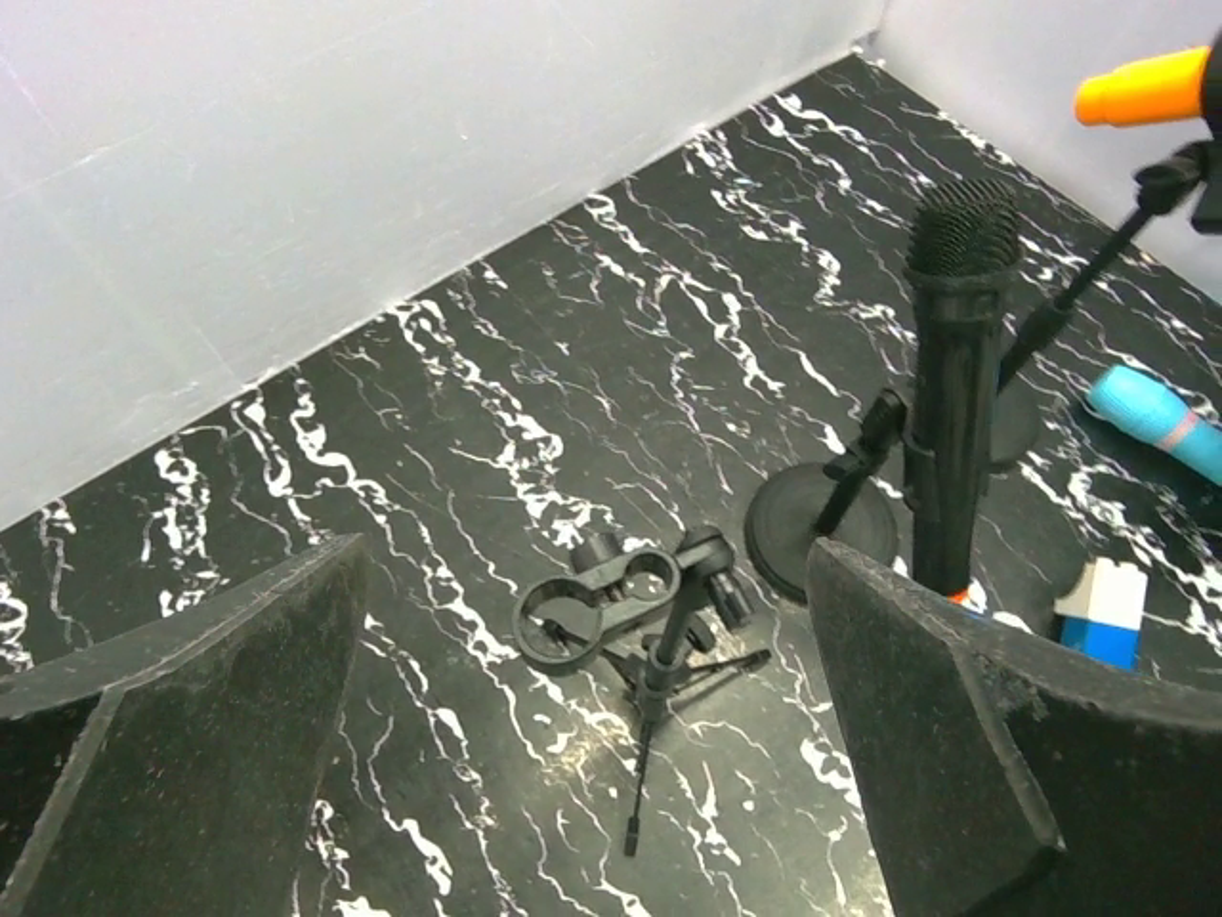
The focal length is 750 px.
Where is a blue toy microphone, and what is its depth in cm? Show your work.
Pixel: (1127, 396)
Edge pixels: (1151, 444), (1179, 398)
Span in the image = sqrt((1179 - 1151)^2 + (444 - 398)^2) = 54 px
True span ≈ 4.0 cm
Depth = focal length * true span / span in the image = 750 * 4.0 / 54 = 55.6 cm
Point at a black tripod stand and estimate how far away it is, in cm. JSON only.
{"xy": [676, 583], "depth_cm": 23.5}
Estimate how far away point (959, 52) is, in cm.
78.6
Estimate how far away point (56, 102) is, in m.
0.42
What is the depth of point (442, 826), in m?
0.49
